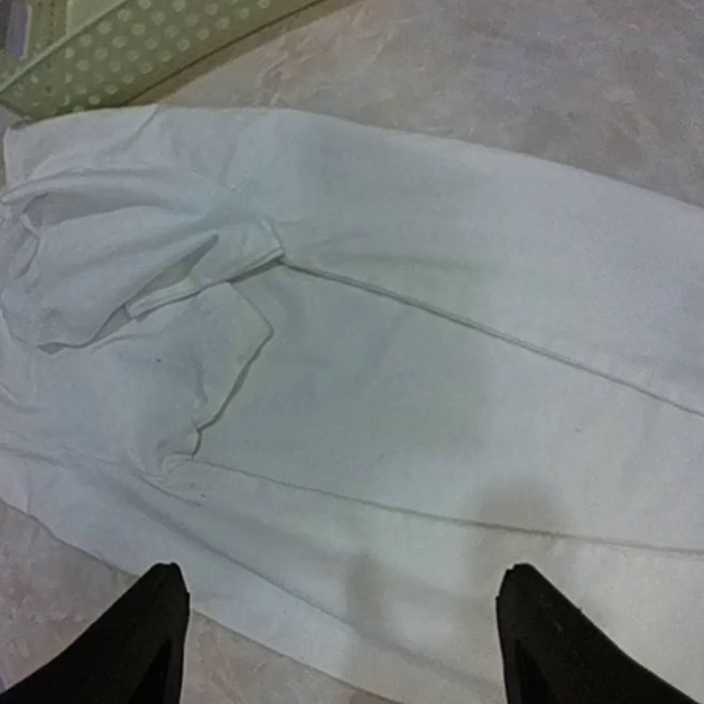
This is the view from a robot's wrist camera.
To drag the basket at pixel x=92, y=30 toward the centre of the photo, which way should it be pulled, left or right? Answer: right
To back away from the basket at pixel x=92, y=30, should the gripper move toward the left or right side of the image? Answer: right
